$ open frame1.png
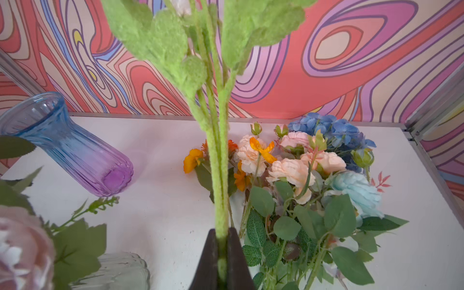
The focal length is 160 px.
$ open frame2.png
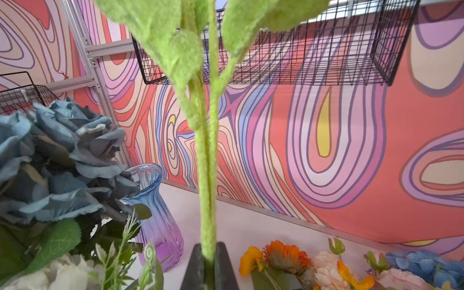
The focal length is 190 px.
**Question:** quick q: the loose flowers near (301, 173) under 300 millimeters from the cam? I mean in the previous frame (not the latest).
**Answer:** yes

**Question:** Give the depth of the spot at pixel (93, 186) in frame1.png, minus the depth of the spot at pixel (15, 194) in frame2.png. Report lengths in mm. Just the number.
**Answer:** 260

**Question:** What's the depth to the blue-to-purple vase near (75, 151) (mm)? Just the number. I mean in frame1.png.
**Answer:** 304

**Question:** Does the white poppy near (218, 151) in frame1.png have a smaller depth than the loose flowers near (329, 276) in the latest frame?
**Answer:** yes

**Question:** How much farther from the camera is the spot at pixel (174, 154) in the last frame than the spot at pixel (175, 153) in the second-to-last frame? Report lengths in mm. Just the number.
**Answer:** 210

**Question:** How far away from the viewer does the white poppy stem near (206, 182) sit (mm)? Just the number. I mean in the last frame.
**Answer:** 79

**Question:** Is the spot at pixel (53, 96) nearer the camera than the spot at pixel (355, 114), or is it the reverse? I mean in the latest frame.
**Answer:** spot at pixel (355, 114)

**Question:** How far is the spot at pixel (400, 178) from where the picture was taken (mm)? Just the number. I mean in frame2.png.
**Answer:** 423

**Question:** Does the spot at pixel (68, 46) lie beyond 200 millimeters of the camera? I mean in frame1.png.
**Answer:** yes

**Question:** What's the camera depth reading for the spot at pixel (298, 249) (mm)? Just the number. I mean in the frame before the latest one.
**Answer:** 225

